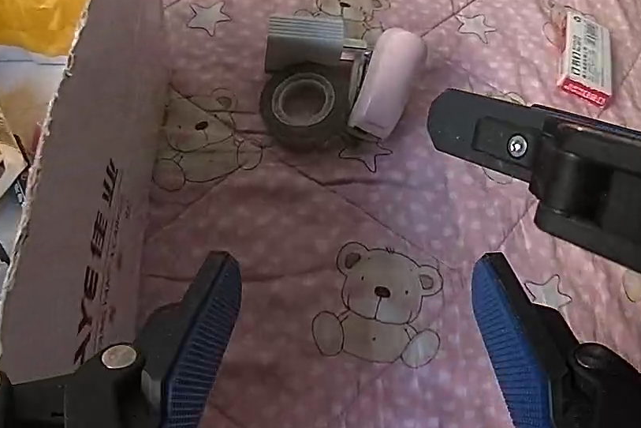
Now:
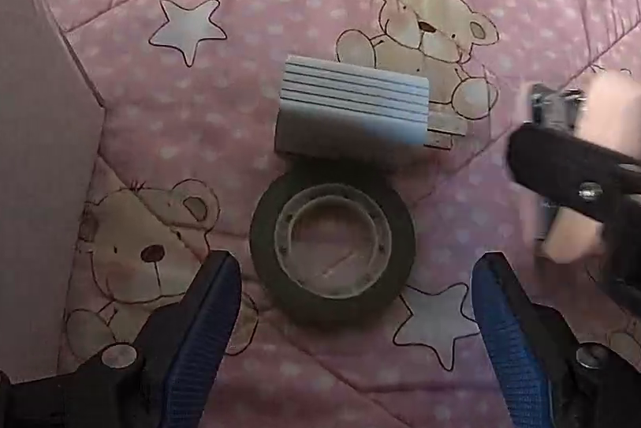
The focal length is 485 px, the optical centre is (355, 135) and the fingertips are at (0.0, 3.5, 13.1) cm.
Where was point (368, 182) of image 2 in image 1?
[322, 71]
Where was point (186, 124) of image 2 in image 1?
[214, 63]
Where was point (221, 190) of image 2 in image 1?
[237, 91]
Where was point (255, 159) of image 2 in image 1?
[254, 75]
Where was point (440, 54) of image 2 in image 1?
[353, 17]
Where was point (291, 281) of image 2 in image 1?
[281, 123]
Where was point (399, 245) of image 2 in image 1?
[336, 98]
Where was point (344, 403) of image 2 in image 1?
[314, 191]
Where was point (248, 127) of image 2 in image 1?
[249, 61]
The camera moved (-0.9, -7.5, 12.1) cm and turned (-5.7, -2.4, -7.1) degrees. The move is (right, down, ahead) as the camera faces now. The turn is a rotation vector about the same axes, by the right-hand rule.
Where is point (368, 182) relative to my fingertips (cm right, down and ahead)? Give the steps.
Same point in image 1: (322, 71)
Lens distortion: small
Corrected for the turn = (322, 71) rotated by (5.7, 2.4, 7.1) degrees = (353, 19)
Parallax in y = 19 - 182 = -163 px
Pixels from centre = 19 - 135 = -116 px
Depth = (focal length * move down - pixels from centre * move ahead) / parallax = (485 * (-7.5) - (-116) * 12.1) / (-163) = (-3637.5 - (-1403.6)) / (-163) = -2233.9 / (-163) = 13.7 cm
Right of the camera = (x - centre x) * depth / focal length = (368 - 355) * 13.7 / 485 = 0.4 cm
Down from the camera = (y - centre y) * depth / focal length = (182 - 135) * 13.7 / 485 = 1.3 cm
Offset = (right, down, depth) - fingertips = (0.4, 1.3, 13.7) - (0.0, 3.5, 13.1) = (0.4, -2.2, 0.6) cm
If I closed now, would that point be between the fingertips? no
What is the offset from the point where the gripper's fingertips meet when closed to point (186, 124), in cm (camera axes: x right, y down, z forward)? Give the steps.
Same point in image 1: (214, 63)
Lens distortion: small
Corrected for the turn = (214, 63) rotated by (5.7, 2.4, 7.1) degrees = (246, -2)
Parallax in y = -2 - 124 = -126 px
Pixels from centre = -2 - 135 = -137 px
Depth = (focal length * move down - pixels from centre * move ahead) / parallax = (485 * (-7.5) - (-137) * 12.1) / (-126) = (-3637.5 - (-1657.7)) / (-126) = -1979.8 / (-126) = 15.7 cm
Right of the camera: about -5.7 cm
Down from the camera: about -0.4 cm
Offset = (right, down, depth) - fingertips = (-5.7, -0.4, 15.7) - (0.0, 3.5, 13.1) = (-5.7, -3.9, 2.6) cm
If I closed now, would that point be between the fingertips? no
